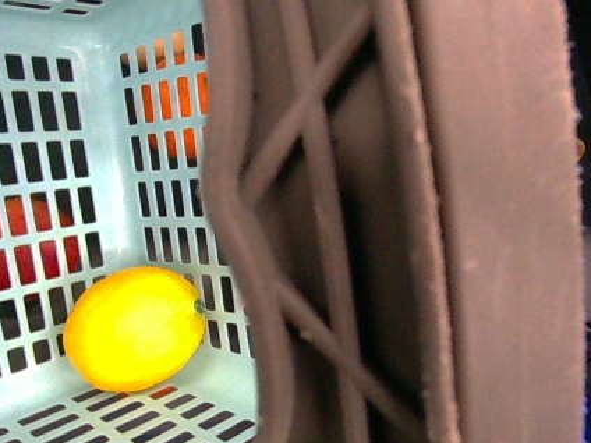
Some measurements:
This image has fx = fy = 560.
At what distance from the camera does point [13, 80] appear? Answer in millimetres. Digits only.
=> 304
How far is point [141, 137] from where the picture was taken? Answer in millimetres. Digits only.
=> 321
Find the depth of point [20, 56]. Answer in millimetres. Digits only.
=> 307
